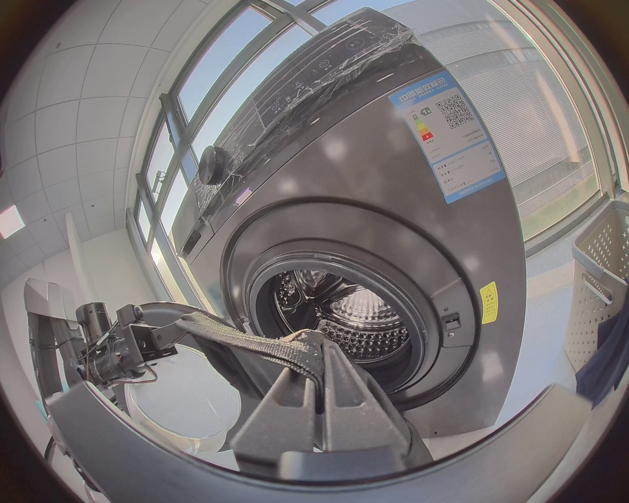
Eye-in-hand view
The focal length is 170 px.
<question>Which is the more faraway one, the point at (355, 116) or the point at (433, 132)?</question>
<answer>The farther one is the point at (355, 116).</answer>
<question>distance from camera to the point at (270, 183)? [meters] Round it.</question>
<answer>Around 0.19 m.</answer>
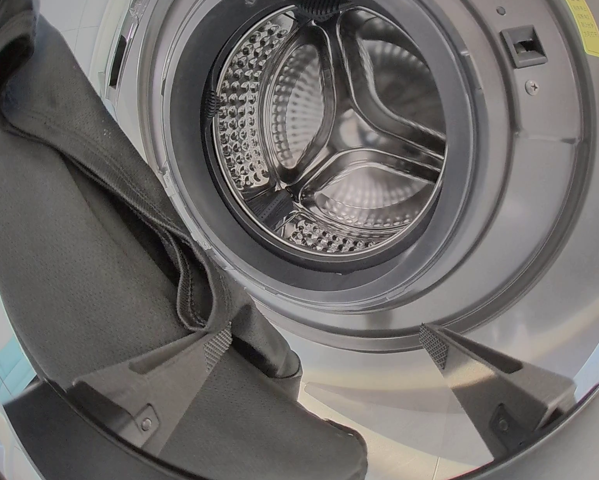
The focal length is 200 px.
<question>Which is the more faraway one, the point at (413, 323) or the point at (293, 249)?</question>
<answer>The farther one is the point at (293, 249).</answer>
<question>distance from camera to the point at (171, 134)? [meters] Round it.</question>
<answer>Around 0.20 m.</answer>
